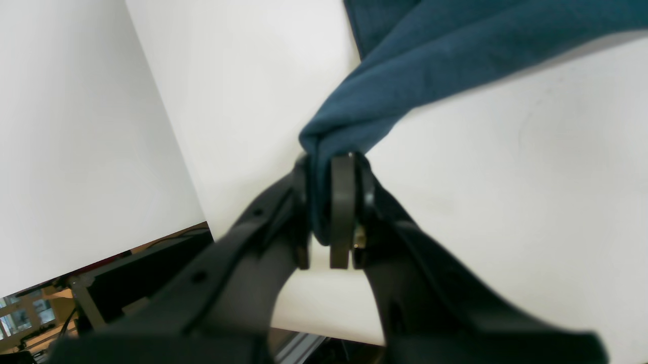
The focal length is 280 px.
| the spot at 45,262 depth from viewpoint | 377 mm |
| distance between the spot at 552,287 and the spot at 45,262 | 570 mm |
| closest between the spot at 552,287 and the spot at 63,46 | the spot at 552,287 |
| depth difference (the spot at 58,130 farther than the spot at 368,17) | 188 mm |
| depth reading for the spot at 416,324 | 67 mm |
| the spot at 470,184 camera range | 171 mm |
